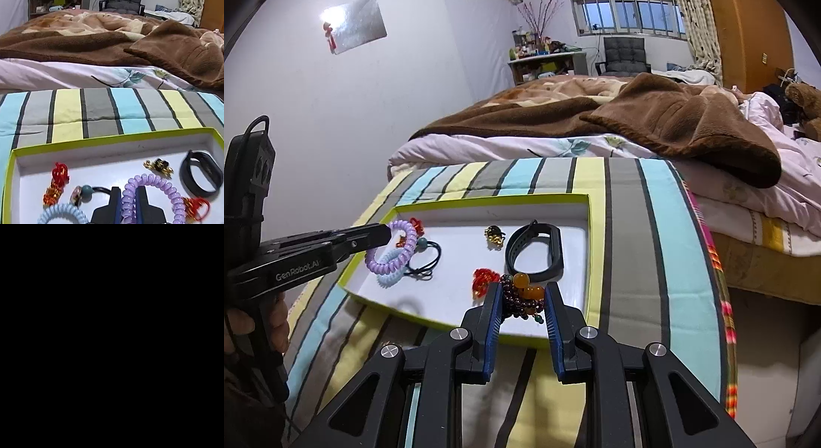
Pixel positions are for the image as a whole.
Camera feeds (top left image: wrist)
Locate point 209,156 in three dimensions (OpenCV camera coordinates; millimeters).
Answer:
(132, 57, 220)

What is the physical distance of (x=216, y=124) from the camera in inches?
12.35

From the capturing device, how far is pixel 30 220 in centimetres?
15.3

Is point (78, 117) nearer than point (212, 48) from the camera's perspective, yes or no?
Yes

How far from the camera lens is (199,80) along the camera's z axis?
512mm

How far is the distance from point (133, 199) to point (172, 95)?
29.4 cm

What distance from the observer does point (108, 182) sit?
0.199 metres

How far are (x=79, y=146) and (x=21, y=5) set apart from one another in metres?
2.307

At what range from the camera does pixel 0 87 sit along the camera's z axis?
46.0cm

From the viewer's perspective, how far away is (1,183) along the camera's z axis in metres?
0.182

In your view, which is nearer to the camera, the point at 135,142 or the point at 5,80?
the point at 135,142

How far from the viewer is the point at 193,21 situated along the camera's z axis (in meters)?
2.042

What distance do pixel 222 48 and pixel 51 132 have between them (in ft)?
2.161

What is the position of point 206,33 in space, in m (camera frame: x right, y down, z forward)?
(0.505, -0.461, 0.863)

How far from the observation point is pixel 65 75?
1.588 feet

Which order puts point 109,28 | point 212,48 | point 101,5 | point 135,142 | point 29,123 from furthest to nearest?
point 101,5
point 109,28
point 212,48
point 29,123
point 135,142

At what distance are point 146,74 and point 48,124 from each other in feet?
1.091
